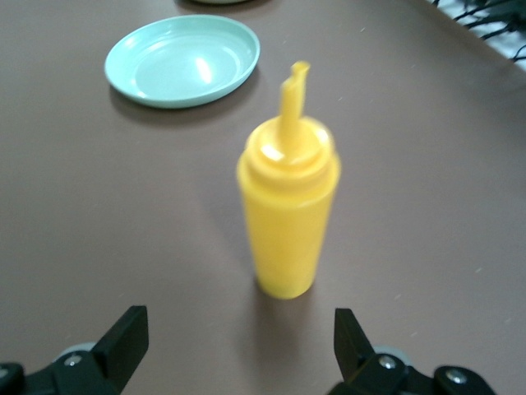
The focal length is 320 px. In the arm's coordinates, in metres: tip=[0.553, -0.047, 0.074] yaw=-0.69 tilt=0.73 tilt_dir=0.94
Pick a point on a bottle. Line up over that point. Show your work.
Bottle: at (289, 166)
Spot straight below the gripper: (255, 345)
Gap right in the image ~ 0.024 m
Gap up in the image ~ 0.038 m
Image right, in the arm's axes = (cos(yaw), sin(yaw)) = (cos(-0.69), sin(-0.69)) = (0.771, -0.637)
Image up, in the arm's axes = (-sin(yaw), cos(yaw)) = (0.637, 0.771)
Move = gap right * image right + gap up * image up = 0.024 * (0.771, -0.637) + 0.038 * (0.637, 0.771) = (0.043, 0.014) m
Target = tip + move = (0.553, -0.047) + (0.043, 0.014) = (0.596, -0.033) m
Distance to move = sqrt(0.043**2 + 0.014**2) = 0.045 m
Lined up to begin with (within 0.02 m)? 0.045 >= 0.02, so no
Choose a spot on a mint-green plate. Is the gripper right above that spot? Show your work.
Mint-green plate: at (179, 62)
Spot straight below the gripper: (255, 345)
Gap right in the image ~ -0.106 m
Gap up in the image ~ 0.356 m
Image right, in the arm's axes = (cos(yaw), sin(yaw)) = (cos(-0.69), sin(-0.69)) = (0.771, -0.637)
Image up, in the arm's axes = (-sin(yaw), cos(yaw)) = (0.637, 0.771)
Move = gap right * image right + gap up * image up = -0.106 * (0.771, -0.637) + 0.356 * (0.637, 0.771) = (0.145, 0.342) m
Target = tip + move = (0.553, -0.047) + (0.145, 0.342) = (0.698, 0.295) m
Distance to move = sqrt(0.145**2 + 0.342**2) = 0.371 m
Lined up (within 0.02 m)? 0.371 >= 0.02, so no
